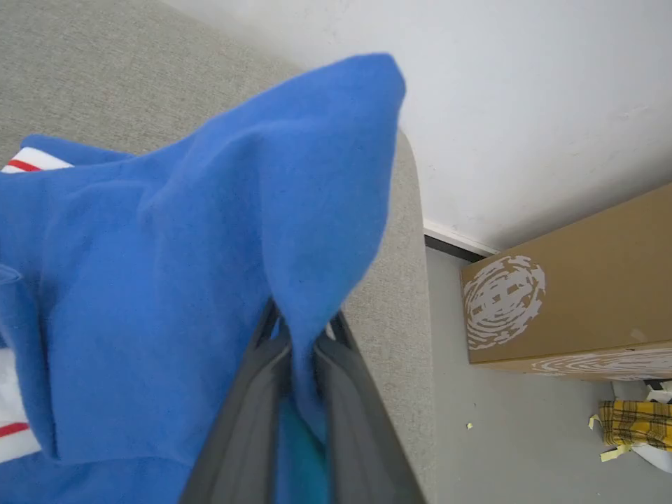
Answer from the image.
camera range to the garment at (136, 279) (m) = 0.13
the cardboard box at (612, 279) camera range (m) = 0.58
range to point (101, 115) (m) = 0.23
point (397, 229) z distance from camera (m) = 0.36
camera range to point (70, 106) (m) = 0.22
